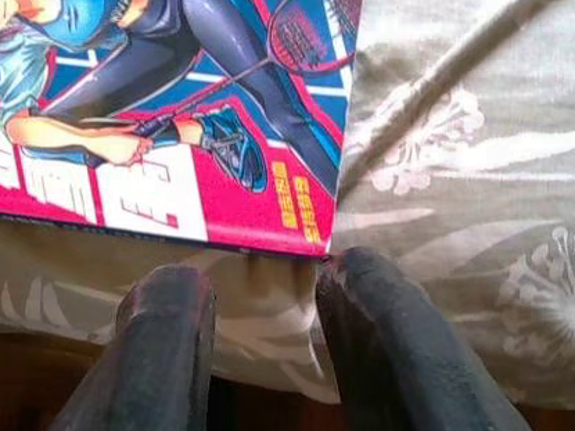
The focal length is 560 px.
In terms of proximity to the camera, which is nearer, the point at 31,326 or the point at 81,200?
the point at 81,200

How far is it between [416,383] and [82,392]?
0.125 feet

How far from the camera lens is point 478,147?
0.239 metres

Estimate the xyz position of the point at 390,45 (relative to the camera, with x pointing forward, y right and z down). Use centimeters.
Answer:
(23.9, 4.3, -7.2)

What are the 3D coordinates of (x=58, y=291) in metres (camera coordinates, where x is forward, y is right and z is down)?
(0.259, -0.110, 0.037)

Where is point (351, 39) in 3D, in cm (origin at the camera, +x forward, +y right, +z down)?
(22.9, 2.5, -7.1)

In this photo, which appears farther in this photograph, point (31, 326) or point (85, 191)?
point (31, 326)

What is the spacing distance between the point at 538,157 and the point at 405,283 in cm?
18.5

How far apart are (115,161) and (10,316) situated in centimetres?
11.6

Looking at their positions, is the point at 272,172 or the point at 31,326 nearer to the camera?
the point at 272,172

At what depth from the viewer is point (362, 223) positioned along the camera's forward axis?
9.64 inches

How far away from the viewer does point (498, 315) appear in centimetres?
25.2

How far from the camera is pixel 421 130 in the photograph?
0.239m

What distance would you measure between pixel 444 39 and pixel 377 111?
42 millimetres

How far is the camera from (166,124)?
0.729 feet

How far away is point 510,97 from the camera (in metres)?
0.240

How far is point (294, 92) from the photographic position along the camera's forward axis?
0.225 m

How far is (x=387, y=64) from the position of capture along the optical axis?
239 millimetres

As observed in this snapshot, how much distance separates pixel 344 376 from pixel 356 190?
158 mm

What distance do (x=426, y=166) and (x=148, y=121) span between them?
4.62 inches

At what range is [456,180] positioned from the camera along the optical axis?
241 mm
